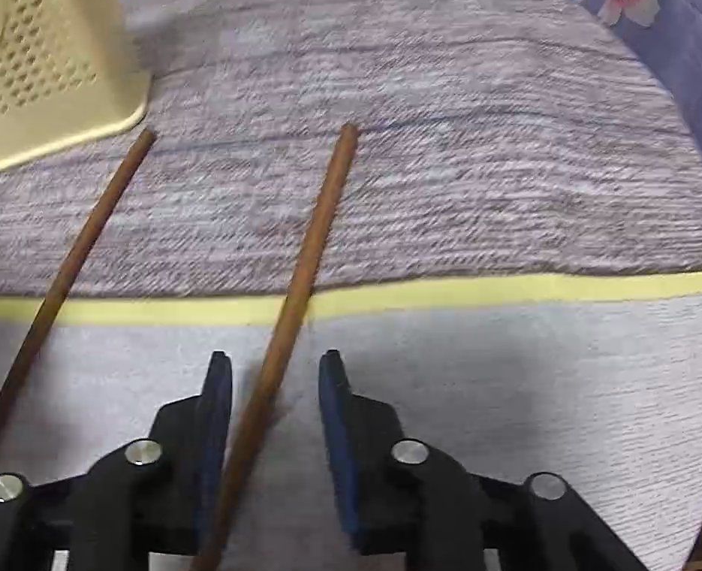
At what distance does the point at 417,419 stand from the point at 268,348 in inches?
2.04

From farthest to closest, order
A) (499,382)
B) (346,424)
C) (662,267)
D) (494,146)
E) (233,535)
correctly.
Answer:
(494,146) → (662,267) → (499,382) → (233,535) → (346,424)

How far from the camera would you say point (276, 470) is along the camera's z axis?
0.124m

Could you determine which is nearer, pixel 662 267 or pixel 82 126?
pixel 662 267

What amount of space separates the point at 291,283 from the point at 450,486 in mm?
99

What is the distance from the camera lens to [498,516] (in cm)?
7.4

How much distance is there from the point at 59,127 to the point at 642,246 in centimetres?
28.9

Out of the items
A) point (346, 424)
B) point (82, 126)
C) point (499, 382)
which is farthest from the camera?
point (82, 126)

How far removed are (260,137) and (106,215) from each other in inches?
3.17

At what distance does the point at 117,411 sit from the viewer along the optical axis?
13.5 centimetres

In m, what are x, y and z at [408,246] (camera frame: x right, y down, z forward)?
(0.021, -0.014, 0.164)

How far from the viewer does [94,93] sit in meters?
0.195

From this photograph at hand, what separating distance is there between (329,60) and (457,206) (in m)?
0.127

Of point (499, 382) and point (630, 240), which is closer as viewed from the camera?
point (499, 382)

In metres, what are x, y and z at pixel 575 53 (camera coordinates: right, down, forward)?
(0.144, -0.136, 0.234)

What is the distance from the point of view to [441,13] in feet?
0.869

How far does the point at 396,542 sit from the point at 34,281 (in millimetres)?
178

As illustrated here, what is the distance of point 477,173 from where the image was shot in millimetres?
180

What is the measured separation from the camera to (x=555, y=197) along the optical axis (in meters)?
0.172

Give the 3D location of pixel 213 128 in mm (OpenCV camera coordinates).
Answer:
(-67, -78, 212)

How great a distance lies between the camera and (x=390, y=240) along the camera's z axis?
16.7cm

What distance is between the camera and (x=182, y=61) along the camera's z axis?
0.253 m

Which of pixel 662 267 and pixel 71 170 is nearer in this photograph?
pixel 662 267
